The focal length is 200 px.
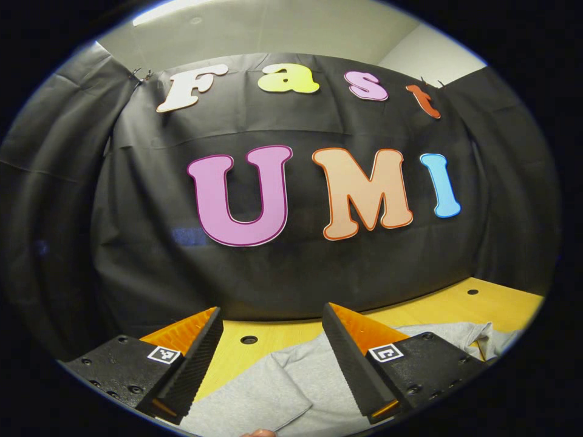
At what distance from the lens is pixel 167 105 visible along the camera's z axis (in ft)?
1.809

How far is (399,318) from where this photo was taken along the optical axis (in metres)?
0.469

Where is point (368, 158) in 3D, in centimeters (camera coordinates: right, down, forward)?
(25.6, -22.2, 57.8)

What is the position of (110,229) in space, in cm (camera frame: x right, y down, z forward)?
(-60.1, 3.8, 43.7)

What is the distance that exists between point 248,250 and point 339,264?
0.280 meters

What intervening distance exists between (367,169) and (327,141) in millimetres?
164

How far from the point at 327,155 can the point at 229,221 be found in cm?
37.6

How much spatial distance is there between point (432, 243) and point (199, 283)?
0.788 m

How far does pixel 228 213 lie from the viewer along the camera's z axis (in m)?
0.550

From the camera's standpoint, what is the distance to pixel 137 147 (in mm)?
501

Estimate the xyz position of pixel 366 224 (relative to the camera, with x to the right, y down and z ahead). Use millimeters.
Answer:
(228, 19, 559)

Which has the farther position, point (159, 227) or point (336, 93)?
point (336, 93)

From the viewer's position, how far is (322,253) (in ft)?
1.861

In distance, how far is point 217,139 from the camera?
0.560 metres

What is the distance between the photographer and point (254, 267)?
553mm

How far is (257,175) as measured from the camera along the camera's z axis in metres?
0.567

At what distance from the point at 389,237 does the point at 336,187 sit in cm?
24.4

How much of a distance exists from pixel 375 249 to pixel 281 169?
398 mm

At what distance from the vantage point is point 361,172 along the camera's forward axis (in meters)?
0.569
